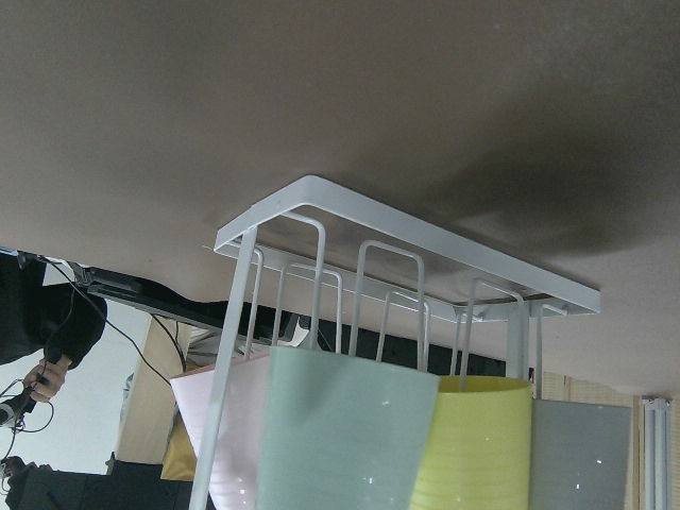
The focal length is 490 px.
### Estimate the camera's range to the surface at [158, 120]. Give it in cm.
19.8

### Quick one: depth of the surface at [294, 146] (cm)?
20.0

### At what distance from the camera does the surface at [517, 174] appear (cm)?
19.4

